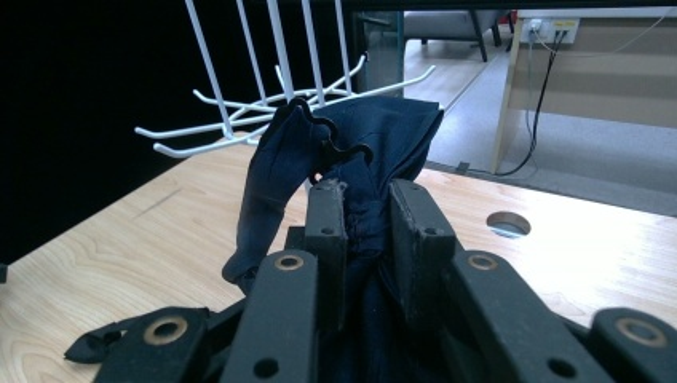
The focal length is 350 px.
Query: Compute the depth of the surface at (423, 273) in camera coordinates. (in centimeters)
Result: Approximately 7.8 centimeters.
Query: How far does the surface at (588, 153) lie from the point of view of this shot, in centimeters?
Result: I'd estimate 164.8 centimeters.
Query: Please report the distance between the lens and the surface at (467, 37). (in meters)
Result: Somewhere near 2.902 meters.
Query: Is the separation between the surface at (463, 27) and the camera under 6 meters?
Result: yes
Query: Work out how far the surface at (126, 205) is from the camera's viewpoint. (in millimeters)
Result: About 546 millimeters.
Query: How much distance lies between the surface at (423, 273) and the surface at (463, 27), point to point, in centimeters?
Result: The distance is about 325.4 centimeters.
